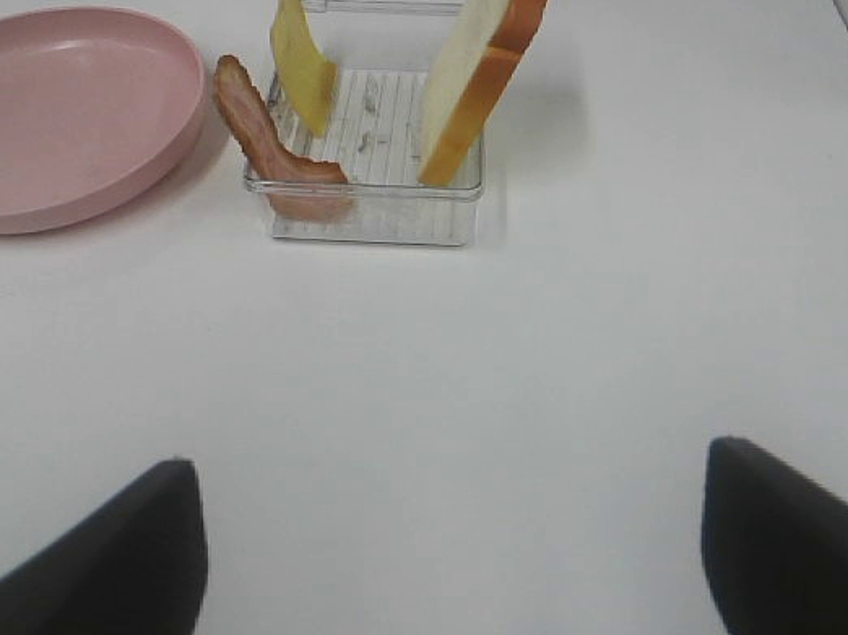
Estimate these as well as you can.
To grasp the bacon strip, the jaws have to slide left.
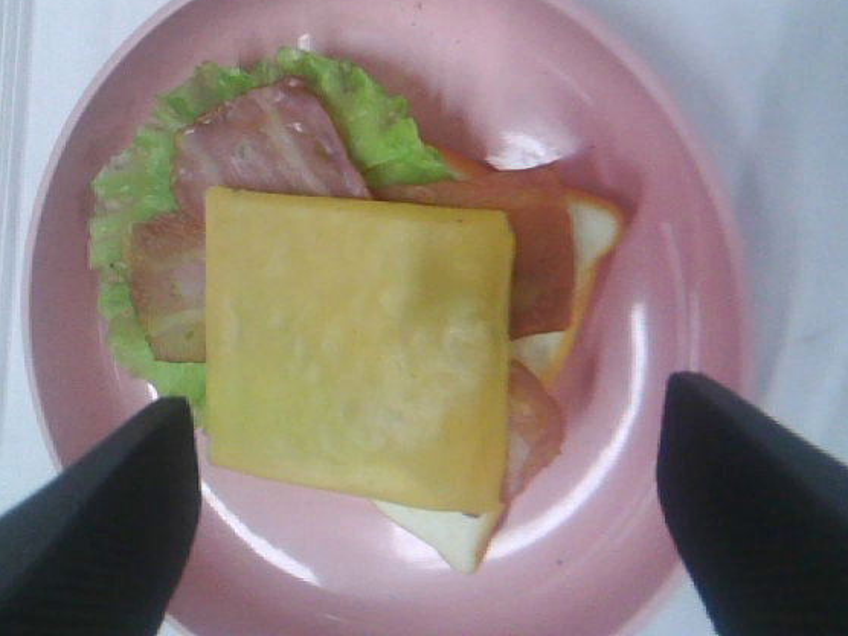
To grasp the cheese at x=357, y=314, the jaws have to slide left.
